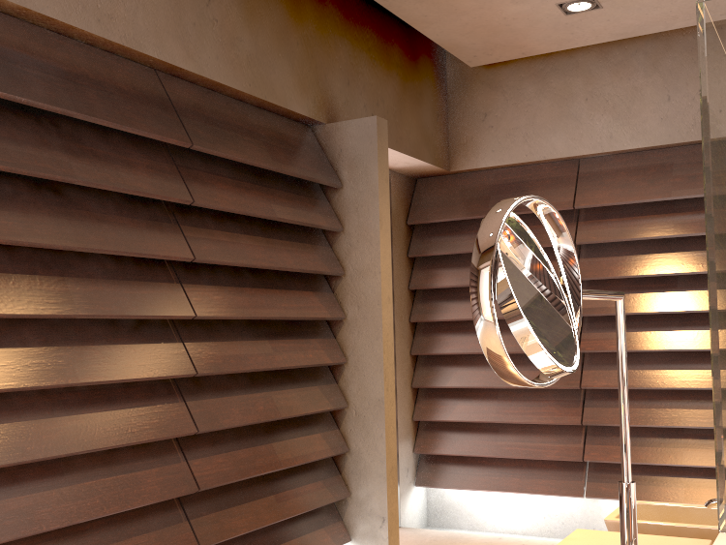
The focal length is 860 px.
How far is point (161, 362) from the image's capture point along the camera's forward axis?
270 cm

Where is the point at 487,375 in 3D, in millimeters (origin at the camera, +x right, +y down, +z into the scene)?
(691, 571, 4748)

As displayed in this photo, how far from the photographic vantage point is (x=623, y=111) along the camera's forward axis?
14.8 ft

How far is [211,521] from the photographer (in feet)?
9.46

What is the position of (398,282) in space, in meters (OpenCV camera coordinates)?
(0.20, 0.06, 4.88)

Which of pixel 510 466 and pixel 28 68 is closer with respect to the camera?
pixel 28 68

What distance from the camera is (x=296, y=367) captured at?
11.0 feet

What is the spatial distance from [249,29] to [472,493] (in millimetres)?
2911

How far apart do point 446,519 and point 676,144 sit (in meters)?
2.44

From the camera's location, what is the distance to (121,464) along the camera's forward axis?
8.49 ft

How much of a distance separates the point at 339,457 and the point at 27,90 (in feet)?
6.66

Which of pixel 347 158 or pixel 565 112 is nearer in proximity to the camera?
pixel 347 158

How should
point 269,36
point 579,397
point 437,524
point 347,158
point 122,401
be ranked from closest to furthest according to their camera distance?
point 122,401 < point 269,36 < point 347,158 < point 579,397 < point 437,524

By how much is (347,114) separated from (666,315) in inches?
75.5

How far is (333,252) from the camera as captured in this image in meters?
3.74

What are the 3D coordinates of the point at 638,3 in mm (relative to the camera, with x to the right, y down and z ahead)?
(1216, -1186, 3824)

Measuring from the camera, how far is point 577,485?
4.46 metres

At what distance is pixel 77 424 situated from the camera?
2.42 m

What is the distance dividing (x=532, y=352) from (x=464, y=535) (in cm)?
396

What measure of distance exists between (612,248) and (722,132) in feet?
8.63

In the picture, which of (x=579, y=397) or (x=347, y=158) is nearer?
(x=347, y=158)

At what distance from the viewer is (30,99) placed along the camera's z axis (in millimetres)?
2304

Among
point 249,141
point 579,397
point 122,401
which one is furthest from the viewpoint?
point 579,397
